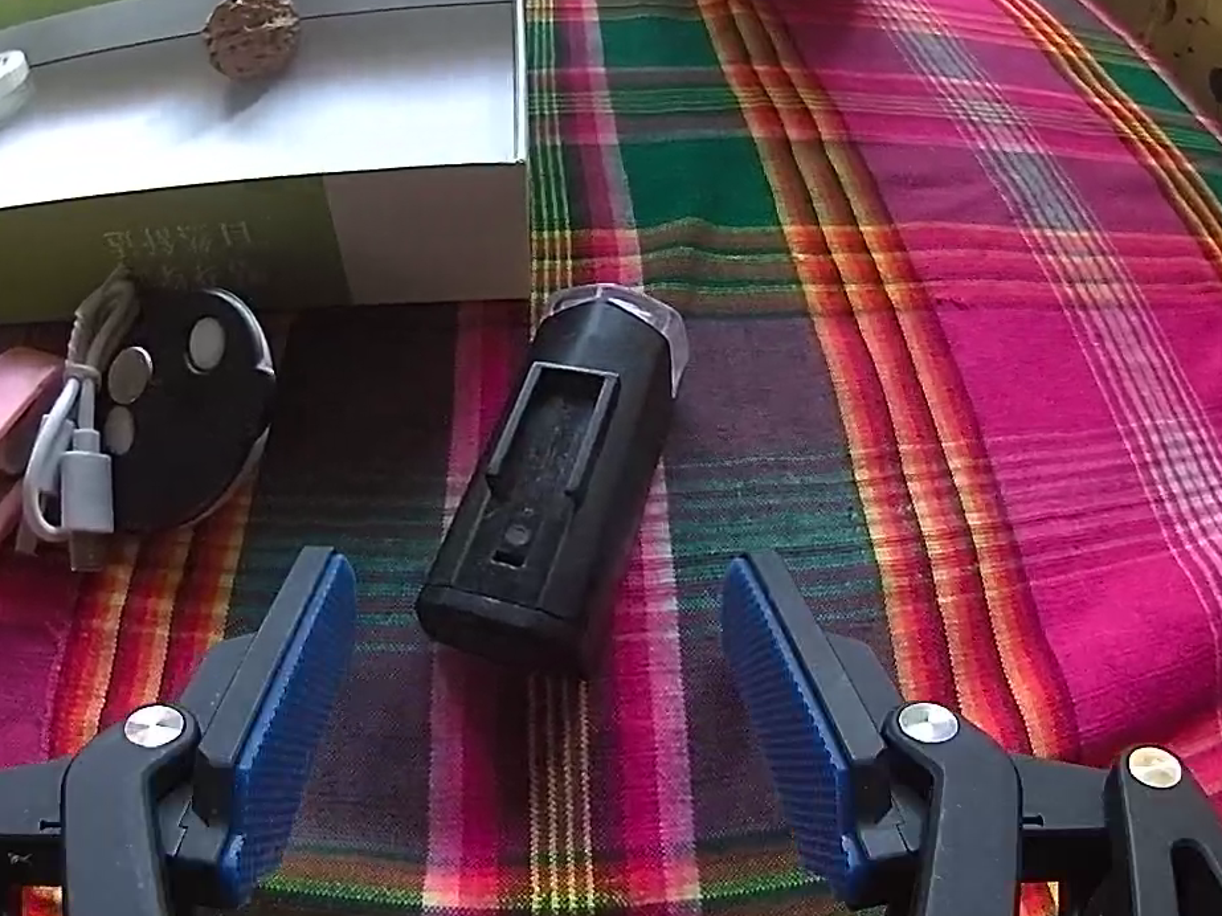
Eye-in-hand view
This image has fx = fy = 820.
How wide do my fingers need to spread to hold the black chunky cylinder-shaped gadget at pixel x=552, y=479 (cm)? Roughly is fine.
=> Around 3 centimetres.
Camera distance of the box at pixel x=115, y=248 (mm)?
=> Around 155 millimetres.
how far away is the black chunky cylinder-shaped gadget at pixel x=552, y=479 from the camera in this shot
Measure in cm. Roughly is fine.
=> Around 12 centimetres.
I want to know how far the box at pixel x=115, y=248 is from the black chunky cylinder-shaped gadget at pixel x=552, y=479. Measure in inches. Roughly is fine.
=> Around 4 inches.
